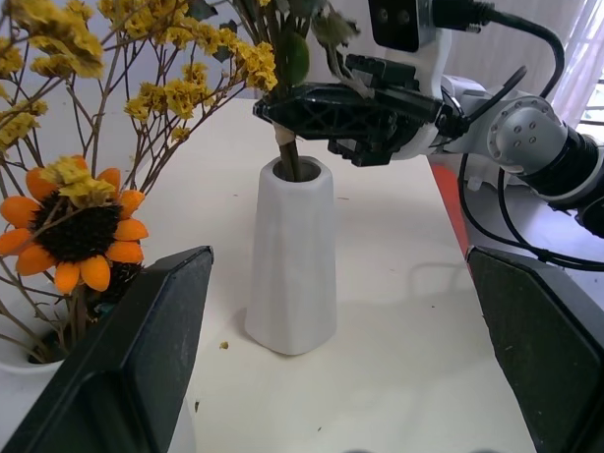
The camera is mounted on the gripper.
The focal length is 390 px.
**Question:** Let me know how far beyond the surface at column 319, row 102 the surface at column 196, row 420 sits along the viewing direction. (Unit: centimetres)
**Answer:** 6.3 centimeters

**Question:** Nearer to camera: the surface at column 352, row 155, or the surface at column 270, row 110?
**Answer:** the surface at column 270, row 110

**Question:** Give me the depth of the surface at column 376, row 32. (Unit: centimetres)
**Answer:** 24.1 centimeters

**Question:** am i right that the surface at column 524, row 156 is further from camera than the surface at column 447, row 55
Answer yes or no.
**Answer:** yes

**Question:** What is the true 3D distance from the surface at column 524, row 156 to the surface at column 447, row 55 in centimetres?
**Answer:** 12.3 centimeters

